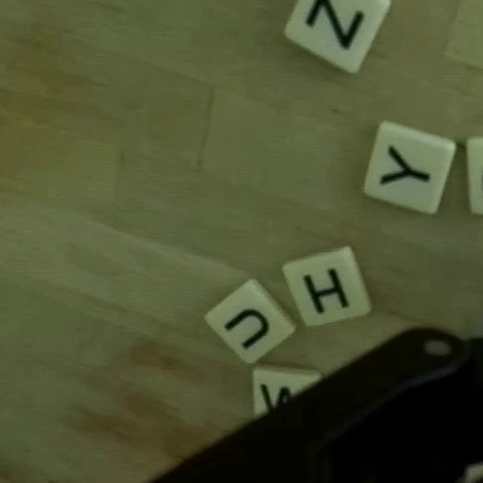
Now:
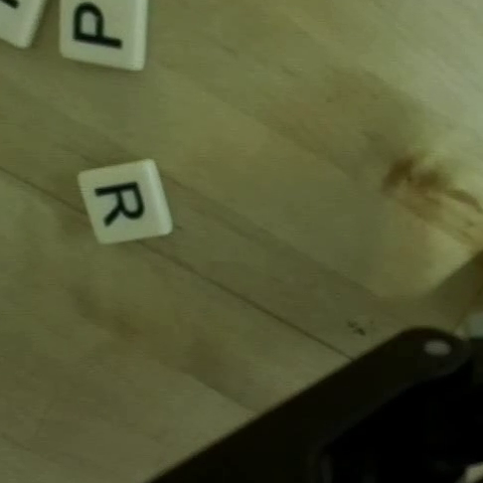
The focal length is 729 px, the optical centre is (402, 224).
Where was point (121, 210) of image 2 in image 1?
out of view
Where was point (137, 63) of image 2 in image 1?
out of view
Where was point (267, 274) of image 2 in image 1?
out of view
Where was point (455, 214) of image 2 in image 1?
out of view
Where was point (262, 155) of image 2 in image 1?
out of view
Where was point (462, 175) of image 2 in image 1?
out of view
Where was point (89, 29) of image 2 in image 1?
out of view
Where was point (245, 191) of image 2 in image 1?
out of view
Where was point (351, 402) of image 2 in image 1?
on the gripper
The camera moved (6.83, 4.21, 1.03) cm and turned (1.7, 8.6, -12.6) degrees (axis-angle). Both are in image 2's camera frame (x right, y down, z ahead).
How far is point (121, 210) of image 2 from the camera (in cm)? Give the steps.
In image 1: out of view, so can't triangulate
Depth: about 17.9 cm
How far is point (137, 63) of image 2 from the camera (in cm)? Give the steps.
In image 1: out of view, so can't triangulate
Depth: about 16.7 cm
